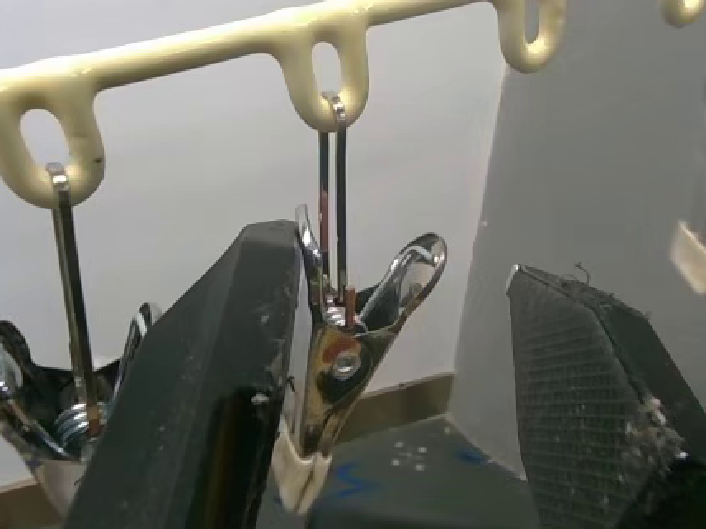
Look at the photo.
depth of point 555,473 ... 8.1cm
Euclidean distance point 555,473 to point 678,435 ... 1.9cm
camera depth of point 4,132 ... 10.6cm
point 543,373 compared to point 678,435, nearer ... point 678,435
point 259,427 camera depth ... 6.6cm
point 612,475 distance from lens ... 7.0cm
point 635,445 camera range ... 6.8cm
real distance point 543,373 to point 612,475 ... 2.2cm
